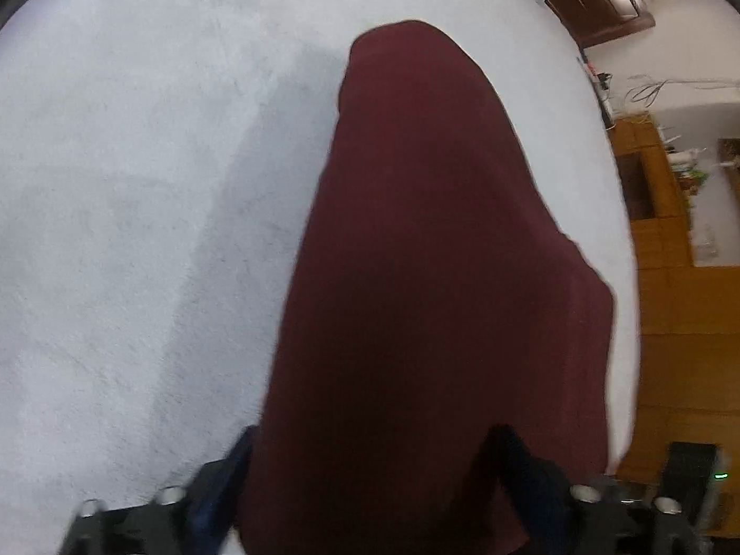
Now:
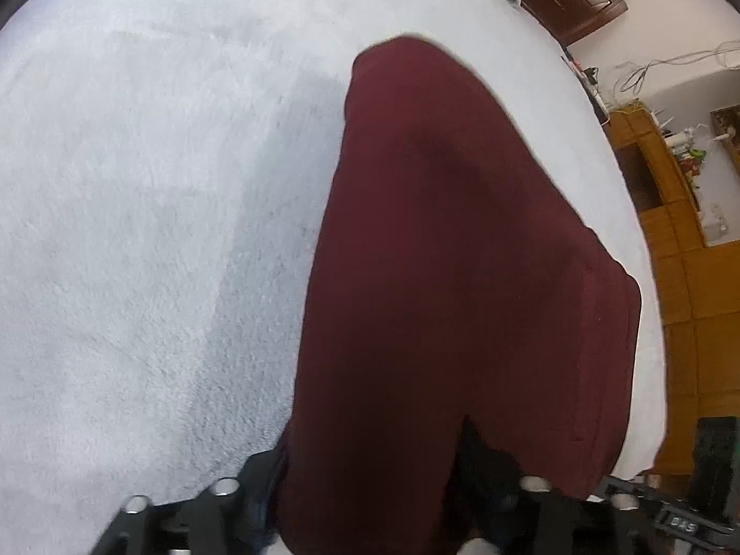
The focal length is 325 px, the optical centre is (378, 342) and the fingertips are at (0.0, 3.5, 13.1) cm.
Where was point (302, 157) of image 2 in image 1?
[282, 145]
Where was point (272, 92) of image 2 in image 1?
[261, 67]
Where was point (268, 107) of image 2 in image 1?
[253, 85]
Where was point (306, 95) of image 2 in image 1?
[297, 73]
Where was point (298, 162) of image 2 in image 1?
[277, 150]
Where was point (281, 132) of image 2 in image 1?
[264, 114]
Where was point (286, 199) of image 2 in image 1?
[259, 194]
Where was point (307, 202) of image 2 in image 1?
[282, 198]
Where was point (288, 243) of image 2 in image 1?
[256, 245]
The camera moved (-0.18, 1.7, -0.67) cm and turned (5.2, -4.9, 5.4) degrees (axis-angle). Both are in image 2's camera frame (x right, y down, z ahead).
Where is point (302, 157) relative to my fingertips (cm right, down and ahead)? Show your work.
Same point in image 1: (282, 145)
Lens distortion: large, but it mostly cancels out here
Corrected for the turn = (282, 145) rotated by (-5.2, 4.9, -5.4) degrees = (300, 195)
Parallax in y = 195 - 157 = 38 px
Pixels from centre = 195 - 342 = -147 px
Depth = (focal length * move down - pixels from centre * move ahead) / parallax = (325 * 1.7 - (-147) * (-0.67)) / 38 = (552.5 - 98.49) / 38 = 454.01 / 38 = 11.9 cm
Right of the camera: about -3.2 cm
Down from the camera: about -7.8 cm
Offset = (right, down, depth) - fingertips = (-3.2, -7.8, 11.9) - (0.0, 3.5, 13.1) = (-3.2, -11.3, -1.2) cm
Would closing now pinch that exact spot? no
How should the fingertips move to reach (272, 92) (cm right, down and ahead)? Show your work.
Same point in image 1: (261, 67)
Lens distortion: too large to triangulate
Depth by eye: about 11.9 cm
Right of the camera: about -5.2 cm
Down from the camera: about -12.4 cm
Offset = (right, down, depth) - fingertips = (-5.2, -12.4, 11.9) - (0.0, 3.5, 13.1) = (-5.2, -15.9, -1.2) cm
Would closing now pinch that exact spot? no
